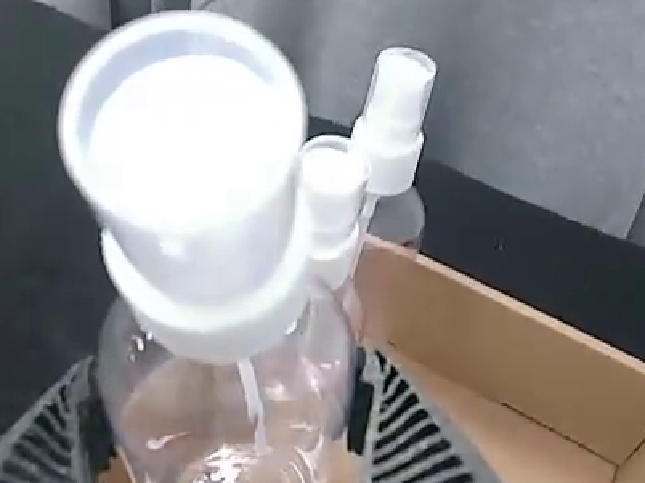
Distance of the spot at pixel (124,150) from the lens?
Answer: roughly 71 mm
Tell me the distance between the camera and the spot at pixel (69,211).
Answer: roughly 366 mm
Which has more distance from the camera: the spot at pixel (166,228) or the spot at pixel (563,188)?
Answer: the spot at pixel (563,188)
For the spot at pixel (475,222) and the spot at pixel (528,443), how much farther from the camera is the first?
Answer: roughly 93 mm
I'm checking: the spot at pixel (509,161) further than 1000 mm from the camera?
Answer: no
